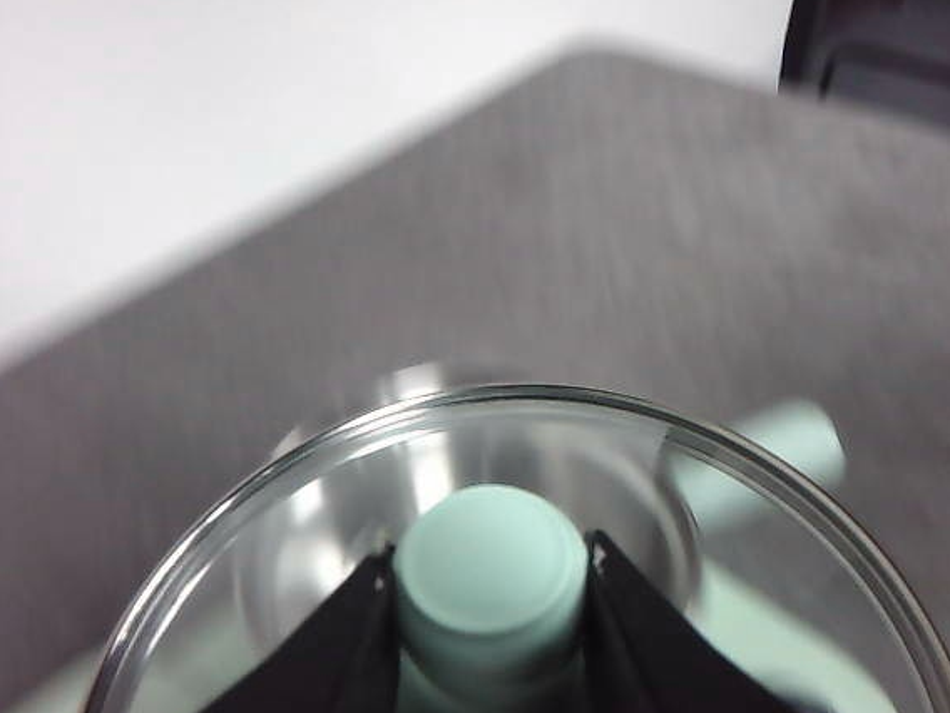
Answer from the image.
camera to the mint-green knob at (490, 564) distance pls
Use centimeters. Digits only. 10.8
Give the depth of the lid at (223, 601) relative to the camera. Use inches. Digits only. 6.6
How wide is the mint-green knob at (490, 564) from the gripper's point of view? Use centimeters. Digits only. 2.5
